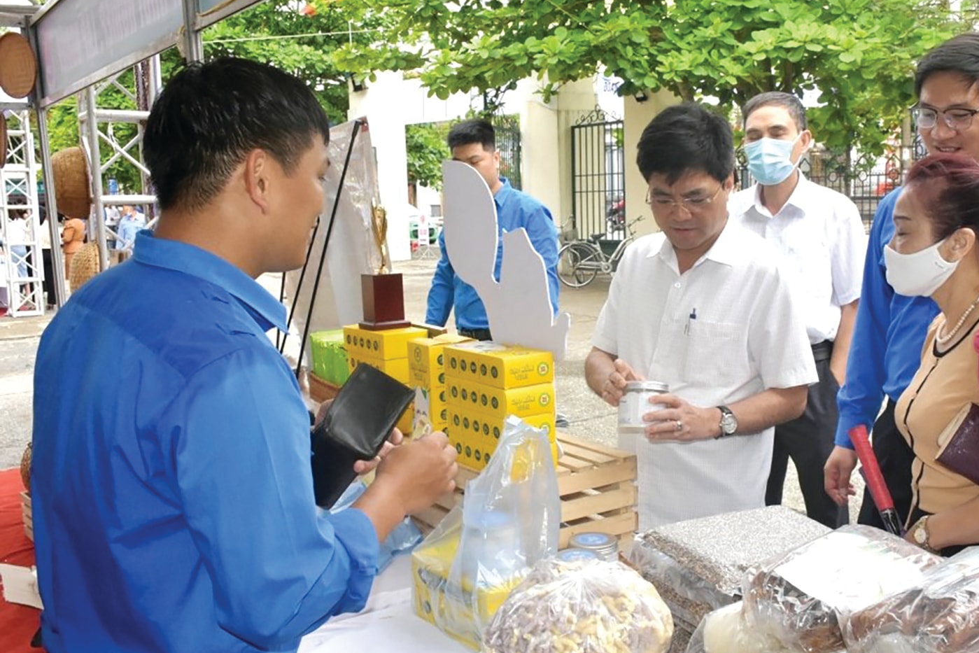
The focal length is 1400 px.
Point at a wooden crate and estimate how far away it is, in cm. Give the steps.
Position in the image: (578, 491)
Edge pixels: (414, 515), (635, 486)
Size in the image = √((635 − 414)² + (515 − 486)²) = 223 px
True size ≈ 39.3 cm
Depth = focal length × true size ÷ size in the image = 1400 × 39.3 ÷ 223 = 246.7 cm
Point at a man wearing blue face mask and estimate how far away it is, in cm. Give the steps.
Position in the image: (814, 281)
Edge pixels: (782, 92), (828, 525)
Size in the image = √((828 − 782)² + (525 − 92)²) = 435 px
True size ≈ 116.3 cm
Depth = focal length × true size ÷ size in the image = 1400 × 116.3 ÷ 435 = 374.3 cm
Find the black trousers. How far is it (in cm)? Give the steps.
Position in the image: (809, 446)
Edge pixels: (809, 516), (820, 342)
Size in the image = √((820 − 809)² + (516 − 342)²) = 174 px
True size ≈ 45.2 cm
Depth = focal length × true size ÷ size in the image = 1400 × 45.2 ÷ 174 = 363.7 cm
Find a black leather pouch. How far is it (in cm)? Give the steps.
Position in the image: (355, 430)
Edge pixels: (314, 501), (387, 375)
Size in the image = √((387 − 314)² + (501 − 375)²) = 146 px
True size ≈ 22.5 cm
Depth = focal length × true size ÷ size in the image = 1400 × 22.5 ÷ 146 = 215.8 cm
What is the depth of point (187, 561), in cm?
185.6
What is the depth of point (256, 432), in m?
1.760
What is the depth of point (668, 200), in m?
2.719
